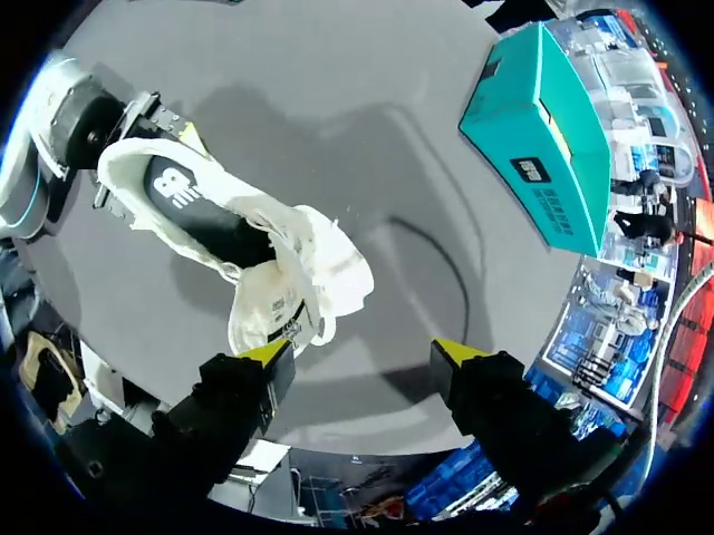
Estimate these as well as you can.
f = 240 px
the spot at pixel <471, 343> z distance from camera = 39 cm
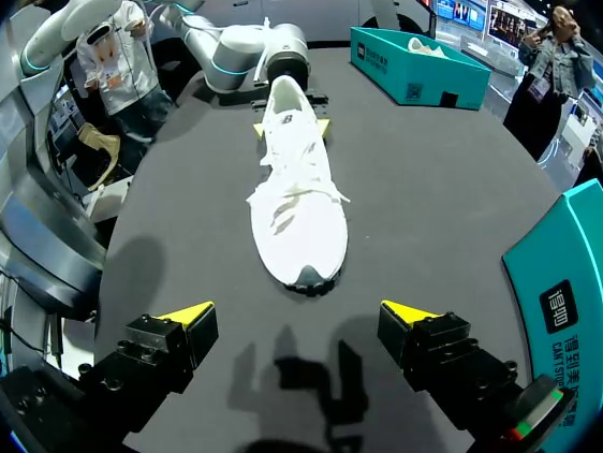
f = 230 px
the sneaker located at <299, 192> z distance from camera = 22 cm
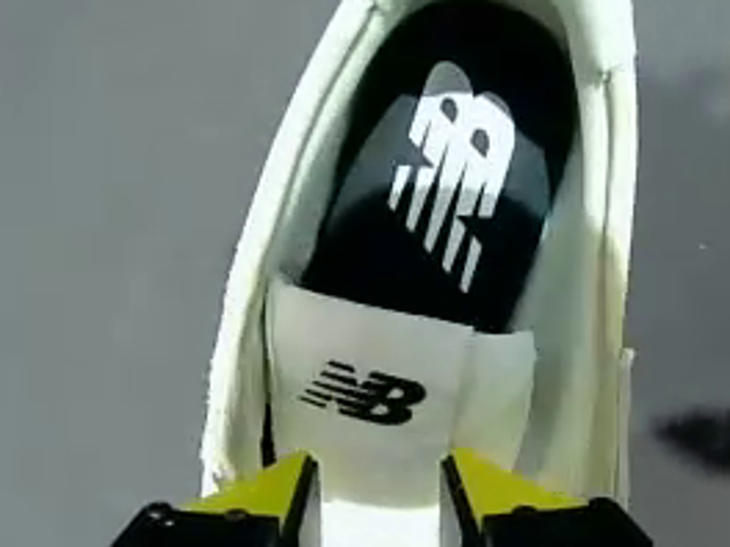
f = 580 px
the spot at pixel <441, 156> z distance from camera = 16 cm
